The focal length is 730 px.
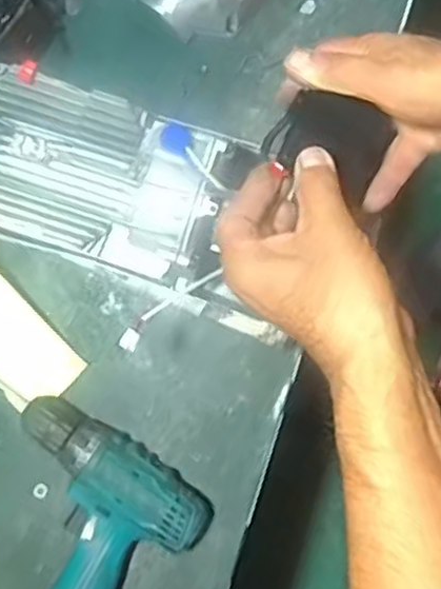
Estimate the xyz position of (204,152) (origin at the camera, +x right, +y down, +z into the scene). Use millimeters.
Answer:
(-12, -109, 544)

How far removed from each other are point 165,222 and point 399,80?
0.718ft

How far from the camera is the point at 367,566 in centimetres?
35.9

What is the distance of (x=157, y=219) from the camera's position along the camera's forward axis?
54.9 cm

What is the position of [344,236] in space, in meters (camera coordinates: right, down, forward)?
(0.066, -0.033, 0.391)

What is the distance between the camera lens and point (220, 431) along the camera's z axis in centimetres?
72.2

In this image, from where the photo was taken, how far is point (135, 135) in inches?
21.89

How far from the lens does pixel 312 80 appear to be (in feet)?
1.386

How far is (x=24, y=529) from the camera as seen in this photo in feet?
2.416

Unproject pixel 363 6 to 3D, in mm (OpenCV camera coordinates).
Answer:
(148, -298, 719)

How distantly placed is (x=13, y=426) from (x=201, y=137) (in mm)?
354

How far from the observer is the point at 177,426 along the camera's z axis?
0.725 m

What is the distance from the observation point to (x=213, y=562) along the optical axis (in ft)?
2.378

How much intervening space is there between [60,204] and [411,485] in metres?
0.324

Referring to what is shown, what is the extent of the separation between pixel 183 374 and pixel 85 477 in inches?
4.93

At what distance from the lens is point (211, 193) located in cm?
54.4
